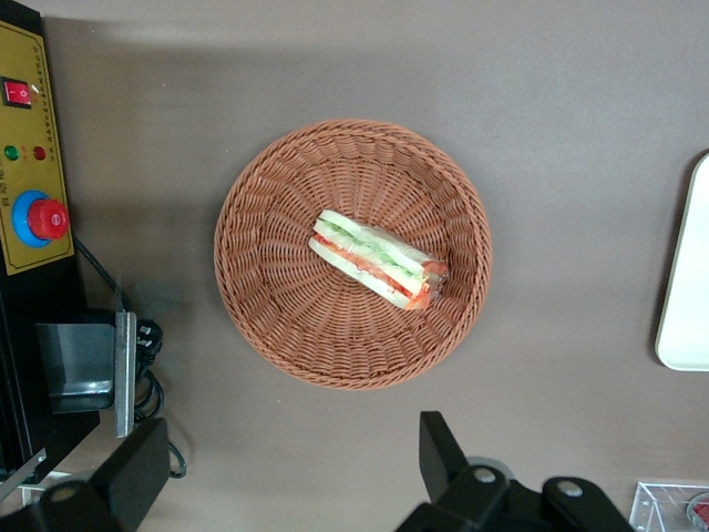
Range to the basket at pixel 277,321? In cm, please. 50.4 centimeters
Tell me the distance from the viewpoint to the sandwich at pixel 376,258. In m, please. 0.408 meters
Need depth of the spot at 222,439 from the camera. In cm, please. 58.1 centimeters
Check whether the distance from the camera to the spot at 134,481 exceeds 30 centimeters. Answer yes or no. no
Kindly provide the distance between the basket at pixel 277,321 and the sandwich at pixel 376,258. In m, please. 0.163 meters
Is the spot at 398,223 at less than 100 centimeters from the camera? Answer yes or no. yes
